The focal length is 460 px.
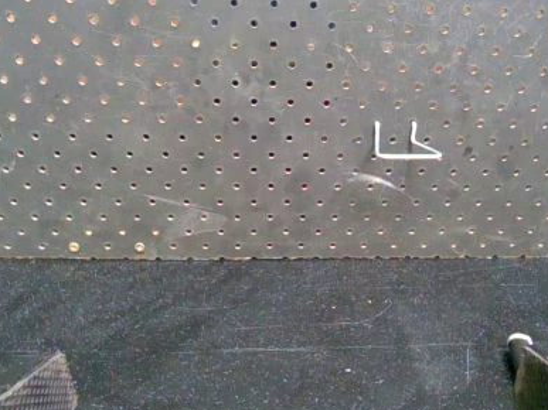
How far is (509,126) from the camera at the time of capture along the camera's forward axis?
34.6 cm

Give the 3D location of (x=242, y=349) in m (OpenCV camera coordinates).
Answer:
(-0.020, 0.096, 0.303)

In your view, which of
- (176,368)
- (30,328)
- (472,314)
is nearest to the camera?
(176,368)

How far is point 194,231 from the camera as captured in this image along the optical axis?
375mm

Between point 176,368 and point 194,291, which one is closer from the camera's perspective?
point 176,368

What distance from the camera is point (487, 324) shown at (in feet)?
1.077

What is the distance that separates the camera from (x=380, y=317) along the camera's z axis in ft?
1.090

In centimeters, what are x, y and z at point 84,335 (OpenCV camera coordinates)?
(-12.8, 8.9, 31.0)

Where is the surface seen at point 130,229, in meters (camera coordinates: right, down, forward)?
(-0.115, 0.020, 0.372)

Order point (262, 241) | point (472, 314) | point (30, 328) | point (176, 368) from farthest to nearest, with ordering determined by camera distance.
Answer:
point (262, 241) > point (472, 314) > point (30, 328) > point (176, 368)

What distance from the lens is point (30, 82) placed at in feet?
1.041

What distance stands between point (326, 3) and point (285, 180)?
12.9 centimetres

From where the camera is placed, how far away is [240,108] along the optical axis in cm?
33.2

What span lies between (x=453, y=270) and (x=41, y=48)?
0.354 metres

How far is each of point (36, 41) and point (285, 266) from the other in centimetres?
24.4

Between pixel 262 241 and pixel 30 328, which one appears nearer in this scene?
pixel 30 328

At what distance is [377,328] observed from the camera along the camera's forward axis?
1.061 feet

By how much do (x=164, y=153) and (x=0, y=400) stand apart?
277mm

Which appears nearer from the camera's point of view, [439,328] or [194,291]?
[439,328]

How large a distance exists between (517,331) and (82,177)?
0.338 m

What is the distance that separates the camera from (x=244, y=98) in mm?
329

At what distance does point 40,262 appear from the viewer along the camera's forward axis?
377mm

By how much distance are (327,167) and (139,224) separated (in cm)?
15.6
